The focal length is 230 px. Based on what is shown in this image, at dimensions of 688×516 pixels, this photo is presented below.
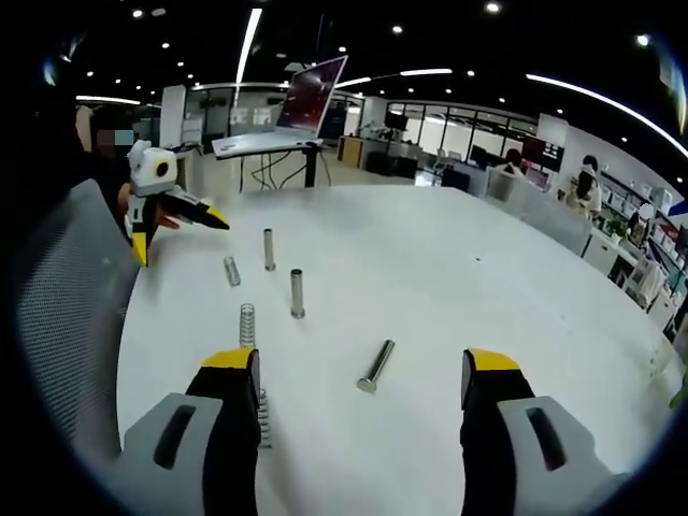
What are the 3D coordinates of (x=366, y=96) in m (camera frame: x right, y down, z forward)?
(0.329, -3.932, 4.775)

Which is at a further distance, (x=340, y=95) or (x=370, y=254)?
(x=340, y=95)

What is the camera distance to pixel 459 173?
396.5 centimetres

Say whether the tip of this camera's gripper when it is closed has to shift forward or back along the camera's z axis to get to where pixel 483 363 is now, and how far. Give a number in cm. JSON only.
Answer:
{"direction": "back", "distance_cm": 5.5}

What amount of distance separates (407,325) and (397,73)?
5.345 metres

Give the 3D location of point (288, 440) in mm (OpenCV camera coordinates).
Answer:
(-48, 142, 121)

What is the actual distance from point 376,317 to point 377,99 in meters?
6.026

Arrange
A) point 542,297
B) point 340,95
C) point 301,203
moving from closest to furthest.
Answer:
point 542,297 < point 301,203 < point 340,95

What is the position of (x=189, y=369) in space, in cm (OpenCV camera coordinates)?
(-15.2, 11.0, 14.9)

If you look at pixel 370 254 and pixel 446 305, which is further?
pixel 370 254

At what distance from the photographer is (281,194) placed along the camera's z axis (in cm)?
60.2

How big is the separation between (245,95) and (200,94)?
1.165 metres

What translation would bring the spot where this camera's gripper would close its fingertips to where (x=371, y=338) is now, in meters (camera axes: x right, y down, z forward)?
(0.015, 0.029, 0.101)

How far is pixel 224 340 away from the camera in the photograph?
0.190 meters

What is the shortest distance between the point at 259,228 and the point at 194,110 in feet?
18.772

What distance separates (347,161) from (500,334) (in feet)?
16.042

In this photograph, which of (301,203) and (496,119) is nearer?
(301,203)

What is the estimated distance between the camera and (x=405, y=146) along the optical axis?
4562 mm

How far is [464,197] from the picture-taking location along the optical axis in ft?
3.089

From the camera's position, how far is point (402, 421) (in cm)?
14.6

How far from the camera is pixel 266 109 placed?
13.987ft

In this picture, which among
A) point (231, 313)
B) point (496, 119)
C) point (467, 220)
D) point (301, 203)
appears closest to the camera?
point (231, 313)

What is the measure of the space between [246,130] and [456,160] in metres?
4.767

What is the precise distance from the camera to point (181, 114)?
10.315 feet

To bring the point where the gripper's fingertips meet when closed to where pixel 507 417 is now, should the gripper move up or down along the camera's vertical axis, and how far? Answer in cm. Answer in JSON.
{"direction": "up", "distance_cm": 1.7}

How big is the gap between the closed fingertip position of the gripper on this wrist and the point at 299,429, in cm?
8.8

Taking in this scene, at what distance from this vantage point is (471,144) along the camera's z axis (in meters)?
4.246
